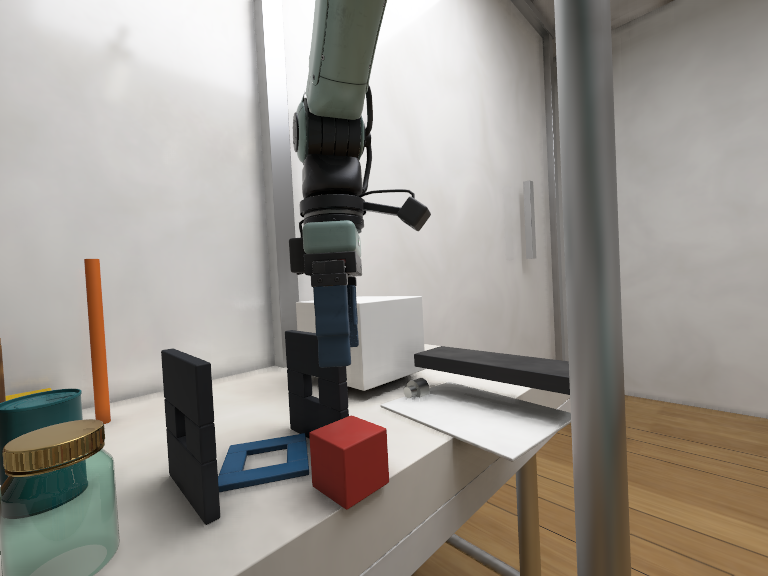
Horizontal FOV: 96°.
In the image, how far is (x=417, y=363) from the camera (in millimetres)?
653

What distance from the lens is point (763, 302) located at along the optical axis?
6.508 feet

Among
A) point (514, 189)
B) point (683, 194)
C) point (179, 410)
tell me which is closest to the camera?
point (179, 410)

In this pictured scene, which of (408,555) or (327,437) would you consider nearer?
(327,437)

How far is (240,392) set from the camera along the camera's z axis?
0.719 m

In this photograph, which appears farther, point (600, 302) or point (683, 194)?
point (683, 194)

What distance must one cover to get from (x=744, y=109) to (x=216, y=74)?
9.195 feet

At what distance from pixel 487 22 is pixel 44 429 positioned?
92.01 inches

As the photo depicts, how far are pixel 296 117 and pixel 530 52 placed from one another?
2.557 m

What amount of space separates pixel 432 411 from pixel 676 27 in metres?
3.046

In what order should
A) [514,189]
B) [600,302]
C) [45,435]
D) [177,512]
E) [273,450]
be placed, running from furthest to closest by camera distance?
[514,189] > [273,450] > [177,512] > [45,435] > [600,302]

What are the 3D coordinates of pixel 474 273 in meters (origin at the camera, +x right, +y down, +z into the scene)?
(0.445, -0.071, 1.690)

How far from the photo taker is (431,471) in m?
0.434

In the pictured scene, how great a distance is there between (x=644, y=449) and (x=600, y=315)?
6.871 feet

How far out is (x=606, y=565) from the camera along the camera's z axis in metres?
0.204

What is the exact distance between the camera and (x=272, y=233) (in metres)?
0.916

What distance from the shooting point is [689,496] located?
1.364m

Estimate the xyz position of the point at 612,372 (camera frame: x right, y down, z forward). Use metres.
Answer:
(0.133, 0.049, 0.200)

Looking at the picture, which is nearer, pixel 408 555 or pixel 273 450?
pixel 408 555

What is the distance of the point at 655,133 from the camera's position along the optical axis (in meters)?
2.287

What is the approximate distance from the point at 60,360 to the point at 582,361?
851mm

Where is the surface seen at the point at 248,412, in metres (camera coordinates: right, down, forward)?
(-0.237, 0.218, 0.602)

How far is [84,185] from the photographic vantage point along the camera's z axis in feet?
2.208
